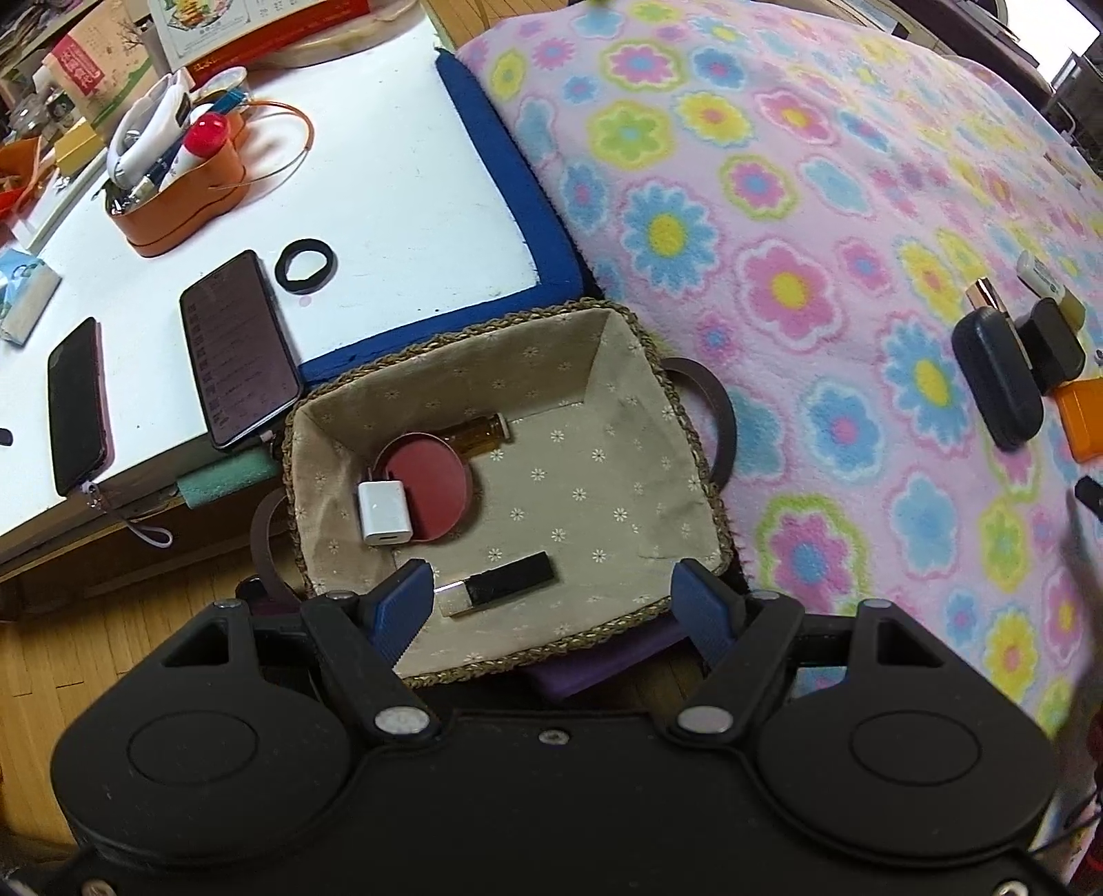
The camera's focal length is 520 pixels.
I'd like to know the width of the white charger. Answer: 0.03 meters.
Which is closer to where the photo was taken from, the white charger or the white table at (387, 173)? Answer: The white charger.
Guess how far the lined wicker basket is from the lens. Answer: 0.30 meters.
